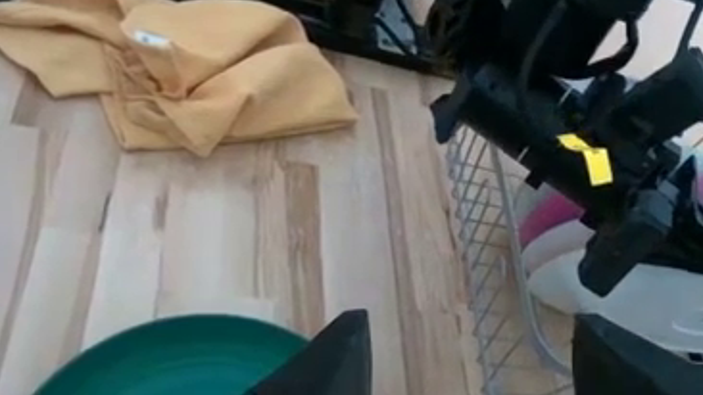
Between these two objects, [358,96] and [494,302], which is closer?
[494,302]

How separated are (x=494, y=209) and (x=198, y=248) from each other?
32.4cm

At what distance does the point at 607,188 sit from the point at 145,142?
412 millimetres

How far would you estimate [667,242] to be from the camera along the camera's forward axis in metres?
0.36

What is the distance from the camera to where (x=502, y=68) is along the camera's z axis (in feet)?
1.24

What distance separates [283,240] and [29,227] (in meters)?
0.20

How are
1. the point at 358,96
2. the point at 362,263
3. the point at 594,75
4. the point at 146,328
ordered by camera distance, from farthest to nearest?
the point at 358,96
the point at 362,263
the point at 146,328
the point at 594,75

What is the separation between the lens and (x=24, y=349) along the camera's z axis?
446 millimetres

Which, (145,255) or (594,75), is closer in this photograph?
(594,75)

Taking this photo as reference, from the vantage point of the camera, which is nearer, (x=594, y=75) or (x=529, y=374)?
(x=594, y=75)

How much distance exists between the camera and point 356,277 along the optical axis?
0.57 metres

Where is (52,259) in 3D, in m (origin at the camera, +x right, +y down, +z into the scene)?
(-0.224, 0.048, 0.496)

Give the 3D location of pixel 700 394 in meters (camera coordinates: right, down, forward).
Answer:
(0.042, 0.024, 0.069)

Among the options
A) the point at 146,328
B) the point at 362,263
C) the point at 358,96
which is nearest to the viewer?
the point at 146,328

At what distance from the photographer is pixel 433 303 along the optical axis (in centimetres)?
58.2

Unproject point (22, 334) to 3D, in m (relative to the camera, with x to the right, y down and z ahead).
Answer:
(-0.226, 0.096, 0.453)

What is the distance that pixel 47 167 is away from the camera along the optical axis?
1.800 ft

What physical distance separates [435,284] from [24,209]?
0.35 meters

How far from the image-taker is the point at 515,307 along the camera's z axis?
23.86 inches

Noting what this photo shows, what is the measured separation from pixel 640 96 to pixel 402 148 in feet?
1.25

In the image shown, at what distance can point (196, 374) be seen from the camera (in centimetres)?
45.5

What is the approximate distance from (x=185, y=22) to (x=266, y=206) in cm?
20.6

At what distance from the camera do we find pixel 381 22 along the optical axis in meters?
0.80
